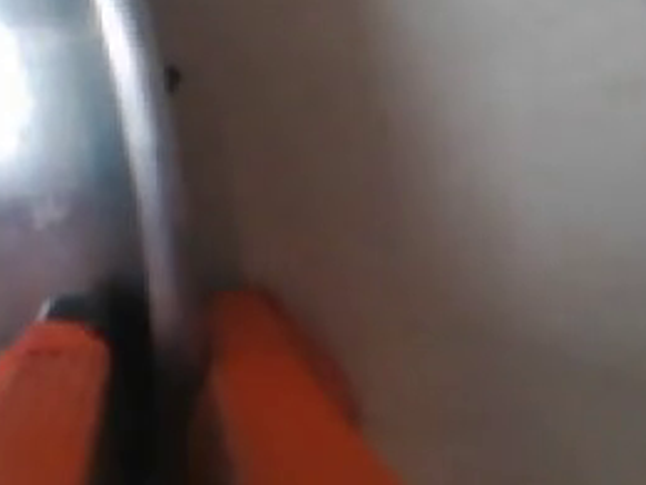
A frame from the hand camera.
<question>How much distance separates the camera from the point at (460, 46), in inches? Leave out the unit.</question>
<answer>4.2</answer>
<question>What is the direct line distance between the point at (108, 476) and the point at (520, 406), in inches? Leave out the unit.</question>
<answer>1.7</answer>
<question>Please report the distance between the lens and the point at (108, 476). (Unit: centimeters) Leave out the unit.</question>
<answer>8.5</answer>
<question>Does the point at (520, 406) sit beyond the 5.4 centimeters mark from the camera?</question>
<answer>yes</answer>
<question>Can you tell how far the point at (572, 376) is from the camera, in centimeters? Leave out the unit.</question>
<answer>11.3</answer>
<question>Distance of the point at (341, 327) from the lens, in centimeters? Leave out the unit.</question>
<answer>11.9</answer>
